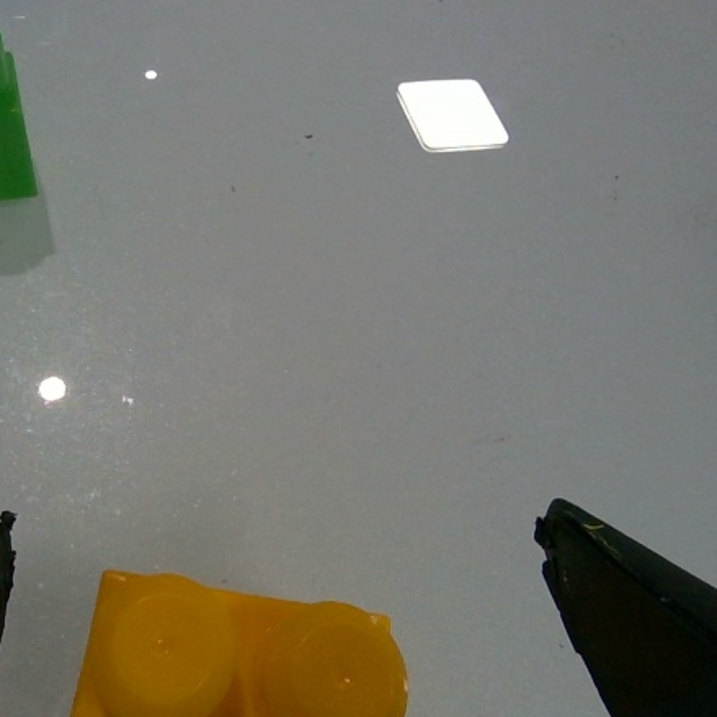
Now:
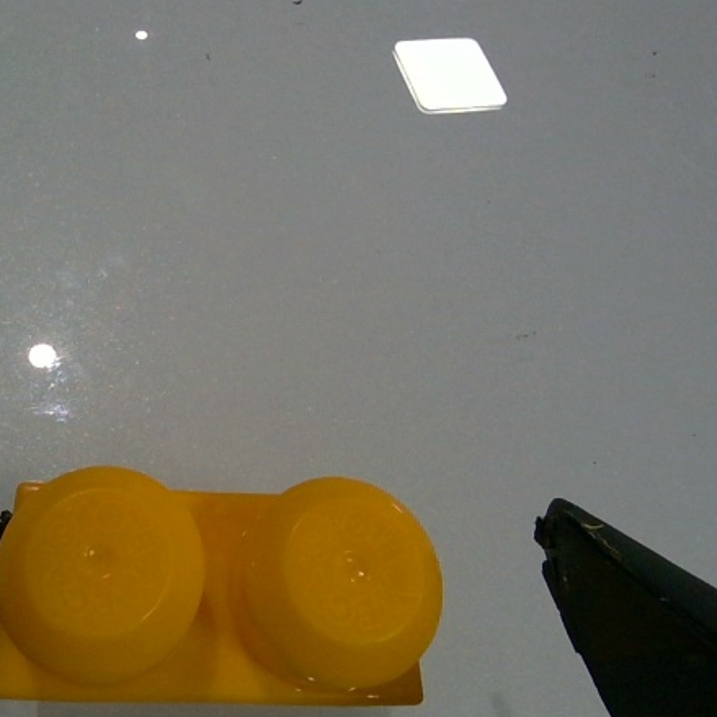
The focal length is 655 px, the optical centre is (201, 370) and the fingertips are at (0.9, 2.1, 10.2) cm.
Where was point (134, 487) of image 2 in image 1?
[192, 593]
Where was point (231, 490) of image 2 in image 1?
[257, 593]
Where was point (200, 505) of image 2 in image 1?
[235, 604]
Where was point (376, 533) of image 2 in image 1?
[361, 650]
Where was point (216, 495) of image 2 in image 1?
[247, 597]
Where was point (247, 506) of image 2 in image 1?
[270, 609]
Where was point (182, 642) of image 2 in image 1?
[217, 709]
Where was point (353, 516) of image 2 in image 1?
[346, 635]
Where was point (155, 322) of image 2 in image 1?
[192, 429]
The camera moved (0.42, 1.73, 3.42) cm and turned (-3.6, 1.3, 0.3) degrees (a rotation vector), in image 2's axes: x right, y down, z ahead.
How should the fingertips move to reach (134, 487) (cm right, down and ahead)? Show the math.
Match in image 1: (192, 593)
Lens distortion: small
Corrected for the turn = (192, 593) rotated by (3.6, -1.3, -0.3) degrees = (178, 548)
Disparity in y = 548 − 487 = 61 px
Pixels from centre = 548 − 370 = 178 px
Depth = (focal length × move down − pixels from centre × move ahead) / disparity = (655 × 1.73 − 178 × 3.42) / 61 = (1133.15 − 608.76) / 61 = 524.39 / 61 = 8.6 cm
Right of the camera = (x − centre x) × depth / focal length = (134 − 201) × 8.6 / 655 = -0.9 cm
Down from the camera = (y − centre y) × depth / focal length = (487 − 370) × 8.6 / 655 = 1.5 cm
Offset = (right, down, depth) − fingertips = (-0.9, 1.5, 8.6) − (0.9, 2.1, 10.2) = (-1.8, -0.6, -1.6) cm
If I closed now, would that point be between the fingertips? maybe
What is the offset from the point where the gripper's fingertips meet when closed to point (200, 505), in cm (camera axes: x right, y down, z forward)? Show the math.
Match in image 1: (235, 604)
Lens distortion: small
Corrected for the turn = (235, 604) rotated by (3.6, -1.3, -0.3) degrees = (221, 558)
Disparity in y = 558 − 505 = 53 px
Pixels from centre = 558 − 370 = 188 px
Depth = (focal length × move down − pixels from centre × move ahead) / disparity = (655 × 1.73 − 188 × 3.42) / 53 = (1133.15 − 642.96) / 53 = 490.19 / 53 = 9.2 cm
Right of the camera = (x − centre x) × depth / focal length = (200 − 201) × 9.2 / 655 = 0.0 cm
Down from the camera = (y − centre y) × depth / focal length = (505 − 370) × 9.2 / 655 = 1.9 cm
Offset = (right, down, depth) − fingertips = (0.0, 1.9, 9.2) − (0.9, 2.1, 10.2) = (-0.9, -0.2, -1.0) cm
If I closed now, would that point be between the fingertips? yes
